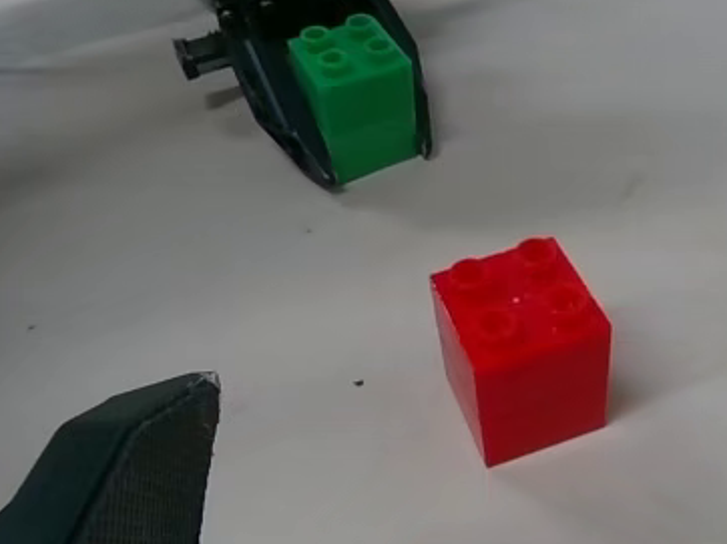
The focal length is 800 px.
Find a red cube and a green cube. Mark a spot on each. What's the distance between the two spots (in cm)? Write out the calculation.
Red cube: at (523, 330), depth: about 16.1 cm
Green cube: at (354, 71), depth: about 24.0 cm
Offset across the image: about 8.6 cm
Depth offset = 24.0 - 16.1 = 7.9 cm
Straight-line distance = sqrt(offset across the image^2 + depth offset^2) = sqrt(8.6^2 + 7.9^2) = 11.7 cm
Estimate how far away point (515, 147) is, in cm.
26.3
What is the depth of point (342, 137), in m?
0.25
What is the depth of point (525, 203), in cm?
24.2
